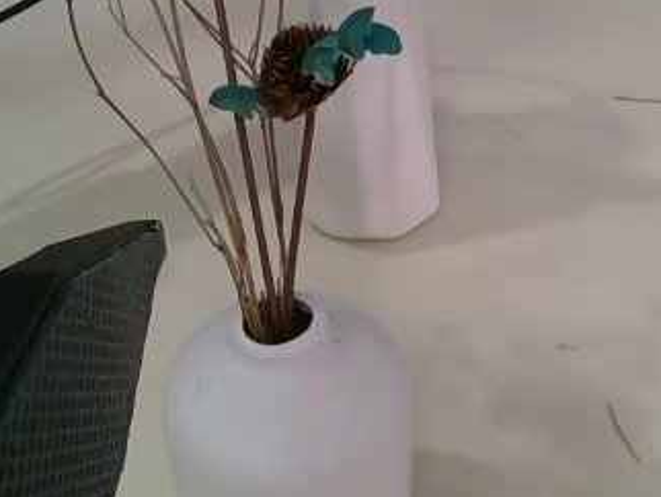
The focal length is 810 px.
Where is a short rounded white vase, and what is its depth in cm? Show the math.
Position in the image: (292, 434)
Endpoints: (176, 482), (411, 443)
Span in the image = √((411 - 176)² + (482 - 443)²) = 238 px
Actual span ≈ 6.6 cm
Distance from the camera = focal length · actual span / span in the image = 810 · 6.6 / 238 = 22.5 cm
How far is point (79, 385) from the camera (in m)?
0.08
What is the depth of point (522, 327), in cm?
36.4
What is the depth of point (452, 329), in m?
0.36
